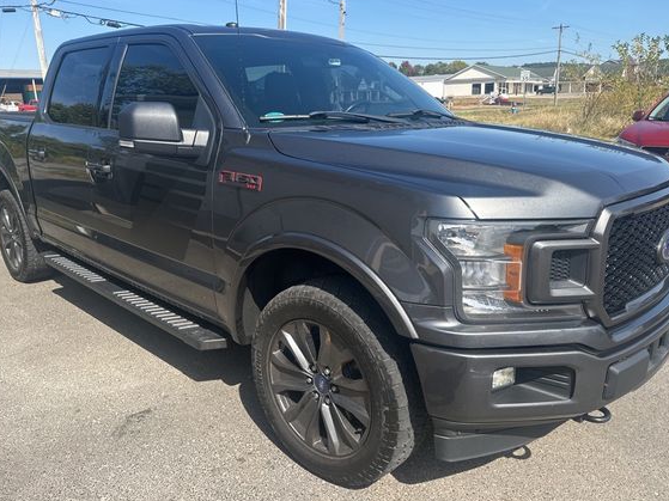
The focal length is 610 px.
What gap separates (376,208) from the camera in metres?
2.23

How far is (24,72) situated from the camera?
2617 inches

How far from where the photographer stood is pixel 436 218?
2068mm

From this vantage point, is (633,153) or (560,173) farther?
(633,153)

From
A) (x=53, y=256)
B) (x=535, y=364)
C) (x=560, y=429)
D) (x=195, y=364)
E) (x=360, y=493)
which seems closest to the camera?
(x=535, y=364)

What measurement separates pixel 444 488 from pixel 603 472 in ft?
2.39

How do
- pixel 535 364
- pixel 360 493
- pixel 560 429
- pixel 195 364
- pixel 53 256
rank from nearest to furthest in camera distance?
pixel 535 364, pixel 360 493, pixel 560 429, pixel 195 364, pixel 53 256

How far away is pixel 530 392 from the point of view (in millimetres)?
2165

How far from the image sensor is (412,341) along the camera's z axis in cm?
217

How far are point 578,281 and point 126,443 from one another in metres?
2.22

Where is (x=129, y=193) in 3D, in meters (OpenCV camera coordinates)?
(-1.18, -0.33, 3.50)

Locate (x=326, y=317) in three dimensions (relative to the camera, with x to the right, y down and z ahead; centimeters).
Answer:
(-3, 27, 246)

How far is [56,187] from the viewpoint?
439cm

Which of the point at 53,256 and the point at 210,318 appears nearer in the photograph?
the point at 210,318

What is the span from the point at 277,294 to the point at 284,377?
1.28 feet

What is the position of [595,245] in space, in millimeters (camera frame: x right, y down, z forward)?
(890, -16, 2085)

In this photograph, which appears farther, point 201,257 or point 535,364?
point 201,257

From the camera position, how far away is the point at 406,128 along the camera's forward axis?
3063 mm

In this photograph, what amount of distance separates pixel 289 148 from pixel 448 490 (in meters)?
1.62

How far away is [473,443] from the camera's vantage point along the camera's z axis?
7.43ft

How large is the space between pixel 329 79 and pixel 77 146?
5.79 ft

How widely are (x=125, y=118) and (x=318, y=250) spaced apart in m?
1.23

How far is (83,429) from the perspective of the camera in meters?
3.10
